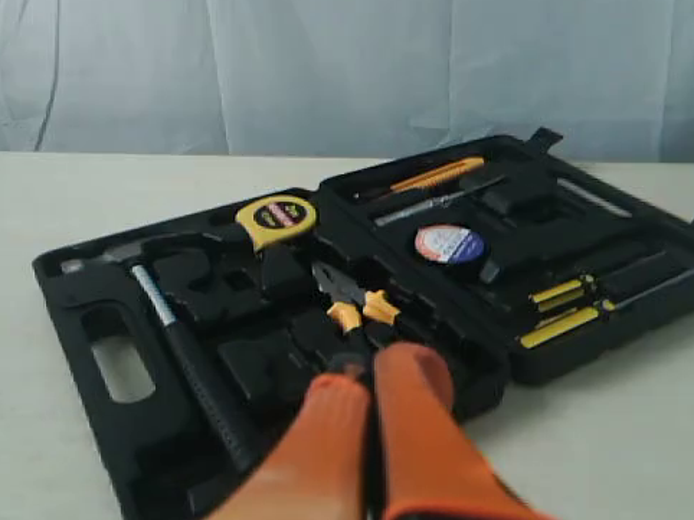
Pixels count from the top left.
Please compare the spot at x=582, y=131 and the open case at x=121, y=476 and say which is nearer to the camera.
the open case at x=121, y=476
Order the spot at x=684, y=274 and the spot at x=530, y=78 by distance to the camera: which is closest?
the spot at x=684, y=274
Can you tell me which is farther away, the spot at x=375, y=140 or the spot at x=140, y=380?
the spot at x=375, y=140
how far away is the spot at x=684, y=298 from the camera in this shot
18.5 inches
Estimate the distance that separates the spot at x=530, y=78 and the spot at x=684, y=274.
11.6 inches
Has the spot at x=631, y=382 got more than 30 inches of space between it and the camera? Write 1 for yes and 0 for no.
0
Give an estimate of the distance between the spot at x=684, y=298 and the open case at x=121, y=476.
14.2 inches
